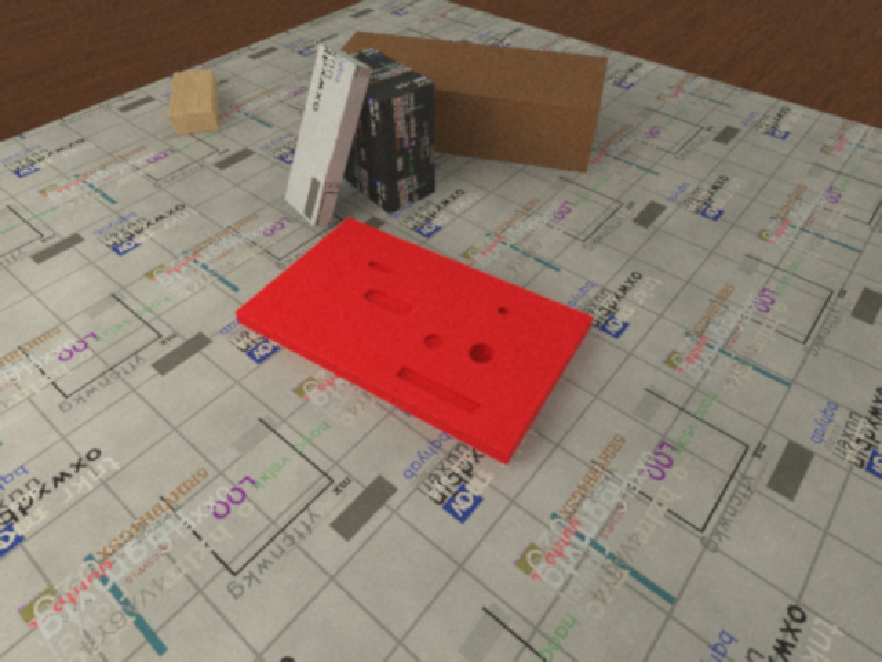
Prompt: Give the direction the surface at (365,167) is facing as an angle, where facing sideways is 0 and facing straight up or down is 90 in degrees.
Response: 0

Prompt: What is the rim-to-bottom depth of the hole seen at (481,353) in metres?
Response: 0.01

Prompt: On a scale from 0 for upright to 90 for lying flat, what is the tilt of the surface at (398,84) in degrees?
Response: 90

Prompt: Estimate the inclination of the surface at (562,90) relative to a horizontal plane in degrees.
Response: 0

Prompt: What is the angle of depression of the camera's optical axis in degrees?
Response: 48

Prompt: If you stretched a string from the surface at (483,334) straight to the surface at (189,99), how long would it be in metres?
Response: 0.37

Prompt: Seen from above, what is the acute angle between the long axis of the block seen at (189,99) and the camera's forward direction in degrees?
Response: 15

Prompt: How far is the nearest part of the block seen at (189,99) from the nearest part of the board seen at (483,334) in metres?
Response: 0.19

